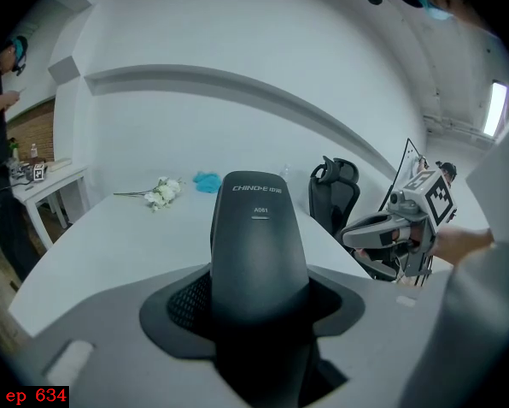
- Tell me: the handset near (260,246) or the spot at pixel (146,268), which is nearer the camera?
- the handset near (260,246)
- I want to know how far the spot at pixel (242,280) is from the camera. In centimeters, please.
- 7.0 cm
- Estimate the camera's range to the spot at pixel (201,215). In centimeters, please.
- 45.8 cm
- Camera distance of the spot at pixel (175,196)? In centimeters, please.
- 52.8 cm
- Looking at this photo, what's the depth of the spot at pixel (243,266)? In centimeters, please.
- 7.5 cm
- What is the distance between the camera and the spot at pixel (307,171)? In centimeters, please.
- 123.1 cm
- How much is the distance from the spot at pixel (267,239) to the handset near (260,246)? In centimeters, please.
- 0.7 cm
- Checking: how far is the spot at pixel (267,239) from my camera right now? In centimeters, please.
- 8.6 cm
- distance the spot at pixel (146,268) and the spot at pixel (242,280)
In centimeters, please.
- 29.0 cm
